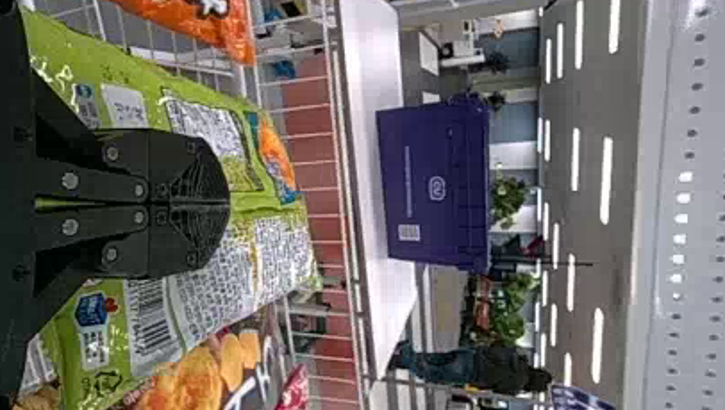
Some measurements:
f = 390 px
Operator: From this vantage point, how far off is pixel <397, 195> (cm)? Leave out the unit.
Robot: 124.3
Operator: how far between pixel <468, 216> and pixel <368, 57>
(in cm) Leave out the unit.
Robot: 56.0
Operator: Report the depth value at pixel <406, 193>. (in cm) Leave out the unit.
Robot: 122.8
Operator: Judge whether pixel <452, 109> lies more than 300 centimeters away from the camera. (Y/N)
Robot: N
